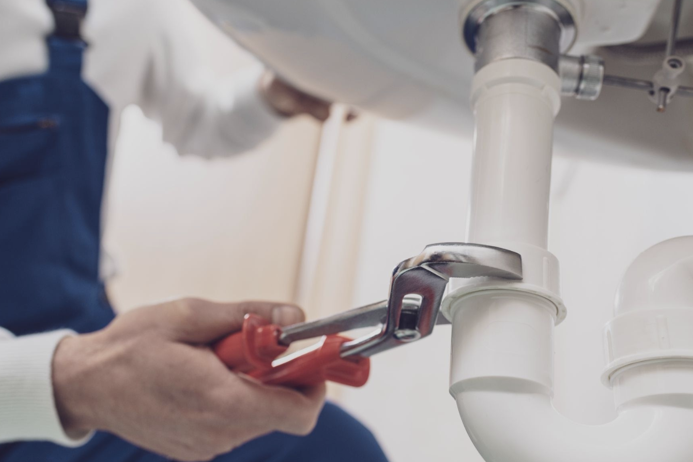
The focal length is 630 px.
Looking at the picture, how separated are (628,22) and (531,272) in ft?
0.50

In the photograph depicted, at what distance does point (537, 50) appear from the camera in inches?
10.9

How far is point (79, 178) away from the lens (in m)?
0.62

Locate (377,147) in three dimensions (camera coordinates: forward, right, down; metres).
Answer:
(1.06, 0.05, -0.14)

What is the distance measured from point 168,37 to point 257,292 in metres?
0.49

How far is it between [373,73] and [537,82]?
14cm

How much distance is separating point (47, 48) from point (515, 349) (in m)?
0.53

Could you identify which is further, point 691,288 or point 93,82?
point 93,82

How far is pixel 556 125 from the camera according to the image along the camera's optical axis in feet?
1.35

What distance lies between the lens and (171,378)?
37cm

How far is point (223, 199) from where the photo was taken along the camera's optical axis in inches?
44.8

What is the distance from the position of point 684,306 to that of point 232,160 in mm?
953

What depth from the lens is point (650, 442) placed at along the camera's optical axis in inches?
8.8

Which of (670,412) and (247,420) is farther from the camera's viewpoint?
(247,420)

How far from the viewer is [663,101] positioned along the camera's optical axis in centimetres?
32

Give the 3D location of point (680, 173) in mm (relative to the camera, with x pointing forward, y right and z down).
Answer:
(466, 247, -42)

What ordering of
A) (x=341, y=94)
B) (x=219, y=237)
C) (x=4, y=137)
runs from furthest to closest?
(x=219, y=237) > (x=4, y=137) > (x=341, y=94)

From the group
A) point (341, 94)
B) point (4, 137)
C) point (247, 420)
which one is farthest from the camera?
point (4, 137)

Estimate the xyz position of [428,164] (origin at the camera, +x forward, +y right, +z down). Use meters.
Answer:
(0.90, 0.12, -0.09)

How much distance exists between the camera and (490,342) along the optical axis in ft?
0.75

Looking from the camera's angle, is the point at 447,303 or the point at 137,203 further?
the point at 137,203

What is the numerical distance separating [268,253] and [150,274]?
207 millimetres

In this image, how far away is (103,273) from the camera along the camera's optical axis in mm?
686
